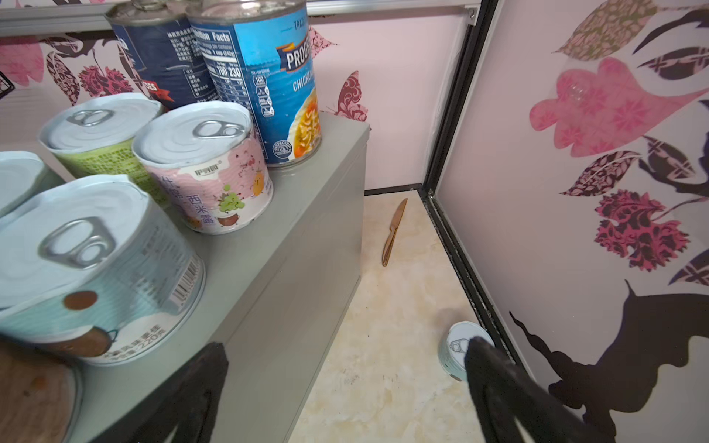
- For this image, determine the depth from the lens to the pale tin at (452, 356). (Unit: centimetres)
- 39.2 cm
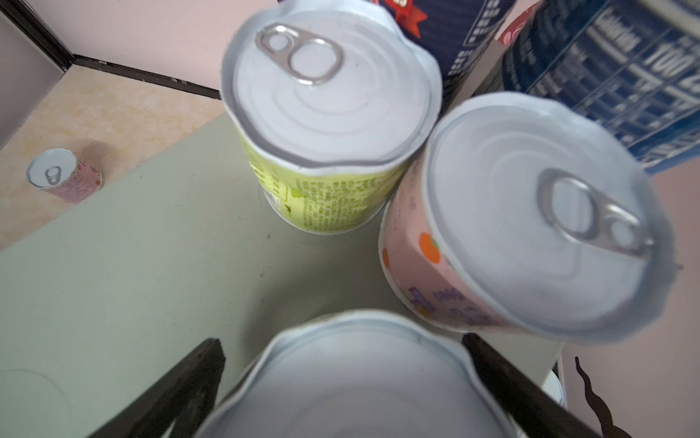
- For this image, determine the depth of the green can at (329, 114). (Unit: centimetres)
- 8.0 cm
